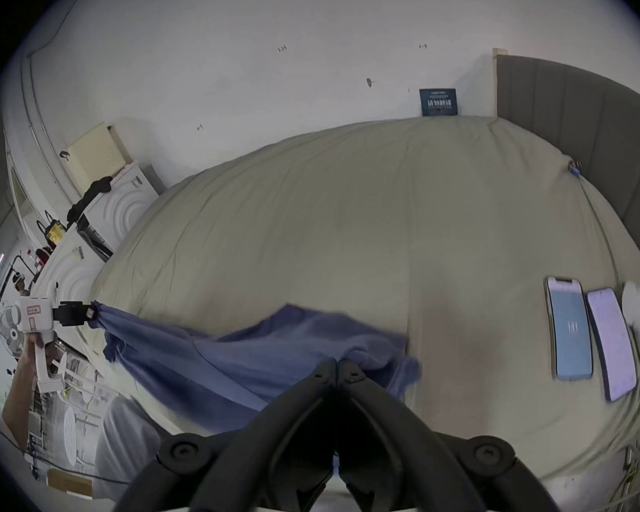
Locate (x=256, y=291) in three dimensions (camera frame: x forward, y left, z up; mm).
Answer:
(357, 106, -58)

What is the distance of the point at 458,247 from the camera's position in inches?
11.20

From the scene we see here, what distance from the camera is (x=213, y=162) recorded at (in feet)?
4.235

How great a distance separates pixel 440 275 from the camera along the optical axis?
266mm

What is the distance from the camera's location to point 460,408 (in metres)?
0.156

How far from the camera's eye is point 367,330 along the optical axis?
251 mm

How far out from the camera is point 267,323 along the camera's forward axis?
11.90 inches

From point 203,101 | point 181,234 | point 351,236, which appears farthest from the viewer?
point 203,101

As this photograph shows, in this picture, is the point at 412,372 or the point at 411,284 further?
the point at 411,284

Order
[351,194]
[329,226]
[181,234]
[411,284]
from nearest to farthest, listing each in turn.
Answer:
1. [411,284]
2. [329,226]
3. [351,194]
4. [181,234]

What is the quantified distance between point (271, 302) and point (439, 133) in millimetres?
706

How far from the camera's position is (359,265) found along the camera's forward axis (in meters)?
0.324

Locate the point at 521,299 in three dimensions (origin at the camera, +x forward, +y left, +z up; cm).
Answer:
(19.7, -25.7, -5.2)

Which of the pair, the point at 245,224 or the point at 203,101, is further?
the point at 203,101

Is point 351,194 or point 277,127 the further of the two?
point 277,127

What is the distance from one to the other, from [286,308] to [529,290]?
1.133 ft

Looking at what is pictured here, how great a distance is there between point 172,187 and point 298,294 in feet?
4.959

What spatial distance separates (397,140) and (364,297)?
56.6 centimetres

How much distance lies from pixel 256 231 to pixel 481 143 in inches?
25.61

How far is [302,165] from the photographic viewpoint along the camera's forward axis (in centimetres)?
66.0

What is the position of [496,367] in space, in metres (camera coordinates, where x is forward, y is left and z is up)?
(0.165, -0.192, -0.120)

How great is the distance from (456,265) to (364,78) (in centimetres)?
100.6

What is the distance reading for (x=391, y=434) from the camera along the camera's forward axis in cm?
5.1
